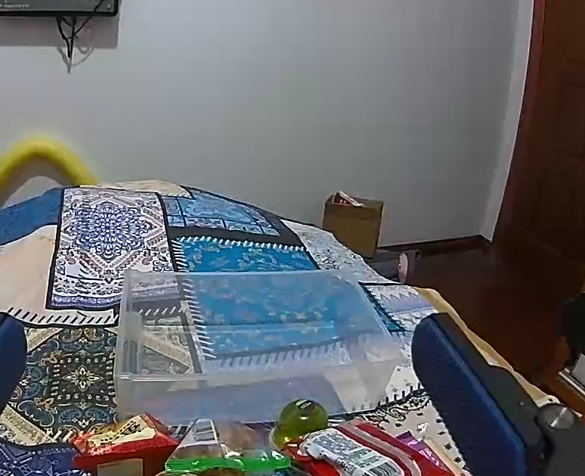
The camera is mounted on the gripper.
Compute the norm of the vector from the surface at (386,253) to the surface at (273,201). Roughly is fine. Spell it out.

forty-seven centimetres

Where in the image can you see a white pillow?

white pillow not found

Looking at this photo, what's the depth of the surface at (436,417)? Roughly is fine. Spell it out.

forty-two centimetres

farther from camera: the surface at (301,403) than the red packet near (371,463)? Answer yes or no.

yes

